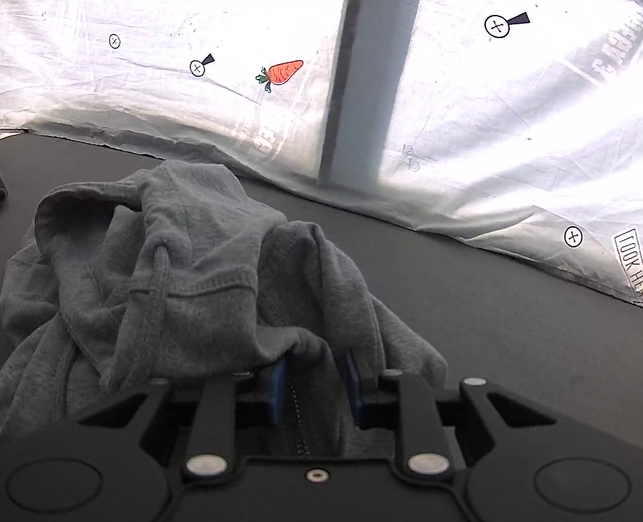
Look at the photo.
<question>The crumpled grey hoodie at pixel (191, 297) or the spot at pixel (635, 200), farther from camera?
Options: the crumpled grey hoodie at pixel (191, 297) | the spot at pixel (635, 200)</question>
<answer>the spot at pixel (635, 200)</answer>
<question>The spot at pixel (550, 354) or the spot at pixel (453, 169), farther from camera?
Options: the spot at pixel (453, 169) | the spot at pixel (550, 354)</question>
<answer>the spot at pixel (453, 169)</answer>
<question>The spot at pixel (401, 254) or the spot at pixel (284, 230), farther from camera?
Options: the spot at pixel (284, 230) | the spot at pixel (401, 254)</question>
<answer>the spot at pixel (401, 254)</answer>
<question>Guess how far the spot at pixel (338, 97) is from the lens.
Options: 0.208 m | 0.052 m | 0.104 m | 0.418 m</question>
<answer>0.418 m</answer>
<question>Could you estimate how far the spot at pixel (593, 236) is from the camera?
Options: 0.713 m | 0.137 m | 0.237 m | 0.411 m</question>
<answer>0.411 m</answer>
